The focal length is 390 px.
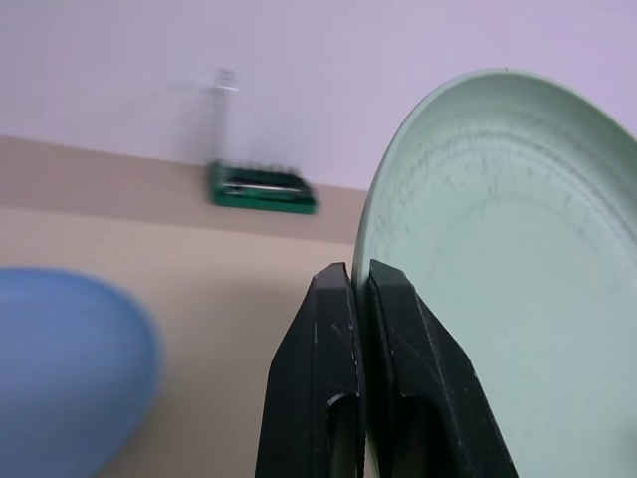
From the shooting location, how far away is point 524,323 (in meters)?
0.139

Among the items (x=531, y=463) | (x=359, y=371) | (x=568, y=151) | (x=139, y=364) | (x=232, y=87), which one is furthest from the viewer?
(x=232, y=87)

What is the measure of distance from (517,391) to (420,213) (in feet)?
0.219

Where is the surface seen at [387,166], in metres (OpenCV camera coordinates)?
(0.019, -0.021, 0.110)

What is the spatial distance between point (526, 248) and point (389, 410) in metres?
0.118

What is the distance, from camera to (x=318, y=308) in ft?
0.238

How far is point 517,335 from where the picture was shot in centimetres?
13.6

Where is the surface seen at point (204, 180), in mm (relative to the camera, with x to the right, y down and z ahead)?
(-169, -88, 578)

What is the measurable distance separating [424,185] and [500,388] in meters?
0.071

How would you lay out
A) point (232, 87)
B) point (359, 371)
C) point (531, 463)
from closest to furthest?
point (359, 371) → point (531, 463) → point (232, 87)

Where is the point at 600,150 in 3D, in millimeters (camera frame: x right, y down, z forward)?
(127, -41, 175)

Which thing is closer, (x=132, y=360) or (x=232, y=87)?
(x=132, y=360)

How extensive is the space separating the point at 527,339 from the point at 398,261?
0.191 feet

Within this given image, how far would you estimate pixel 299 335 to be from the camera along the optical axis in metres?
0.069

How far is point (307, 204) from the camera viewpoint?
568 millimetres

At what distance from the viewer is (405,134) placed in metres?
0.119

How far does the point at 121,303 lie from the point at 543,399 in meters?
0.280

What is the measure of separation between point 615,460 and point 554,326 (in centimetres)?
4.8

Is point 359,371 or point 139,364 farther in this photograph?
point 139,364

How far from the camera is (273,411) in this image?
59 mm

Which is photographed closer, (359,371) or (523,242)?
(359,371)

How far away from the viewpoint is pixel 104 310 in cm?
29.1

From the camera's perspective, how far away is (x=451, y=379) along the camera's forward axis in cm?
6.3
